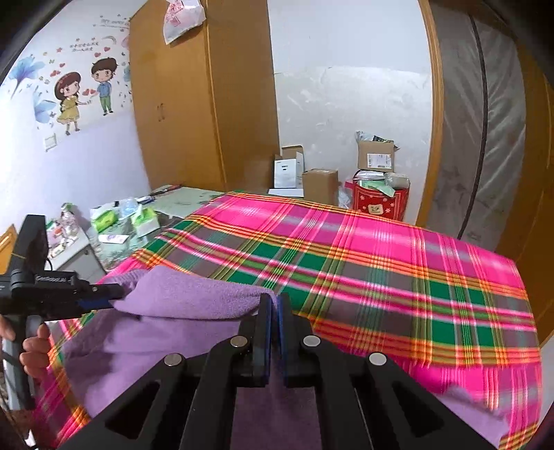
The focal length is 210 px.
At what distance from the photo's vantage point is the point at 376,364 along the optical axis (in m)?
0.06

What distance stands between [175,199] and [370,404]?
1048 millimetres

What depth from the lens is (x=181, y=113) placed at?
2.823 ft

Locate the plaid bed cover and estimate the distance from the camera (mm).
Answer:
[364, 266], 301 mm

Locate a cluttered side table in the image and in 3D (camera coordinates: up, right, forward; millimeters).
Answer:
(166, 205), at (180, -511, 894)

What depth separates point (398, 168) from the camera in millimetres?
1010

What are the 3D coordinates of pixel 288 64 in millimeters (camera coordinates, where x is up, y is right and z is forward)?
(1107, 81, 965)

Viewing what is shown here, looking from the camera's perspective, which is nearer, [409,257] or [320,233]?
[409,257]

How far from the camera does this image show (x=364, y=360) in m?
0.07

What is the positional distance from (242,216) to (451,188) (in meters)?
1.47

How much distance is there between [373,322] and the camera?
0.726 feet

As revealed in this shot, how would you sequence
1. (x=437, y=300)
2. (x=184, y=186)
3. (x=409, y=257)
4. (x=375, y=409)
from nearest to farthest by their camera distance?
(x=375, y=409) → (x=437, y=300) → (x=409, y=257) → (x=184, y=186)

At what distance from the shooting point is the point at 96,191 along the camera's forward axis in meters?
1.03

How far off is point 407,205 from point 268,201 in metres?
1.01

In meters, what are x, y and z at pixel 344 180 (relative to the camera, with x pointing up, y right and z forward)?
(0.393, 0.430, 1.234)

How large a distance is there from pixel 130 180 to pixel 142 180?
0.10 m

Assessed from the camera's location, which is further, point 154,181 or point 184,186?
point 154,181

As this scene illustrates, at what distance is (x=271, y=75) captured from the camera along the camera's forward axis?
103.0 centimetres

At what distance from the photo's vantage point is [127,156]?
1.16 m

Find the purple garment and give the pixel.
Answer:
(194, 294)
